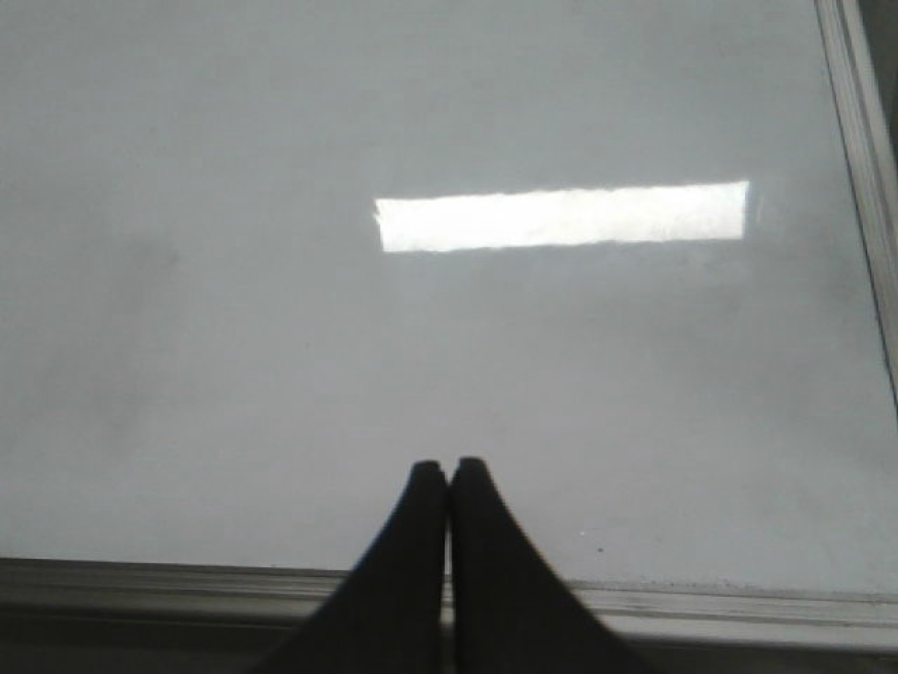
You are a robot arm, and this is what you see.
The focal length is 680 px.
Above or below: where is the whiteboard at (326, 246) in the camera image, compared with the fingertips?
The whiteboard at (326, 246) appears above the fingertips in the camera image.
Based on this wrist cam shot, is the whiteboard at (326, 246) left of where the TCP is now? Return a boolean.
True
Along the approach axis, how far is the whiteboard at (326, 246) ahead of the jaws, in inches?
That'd be 8.4 in.
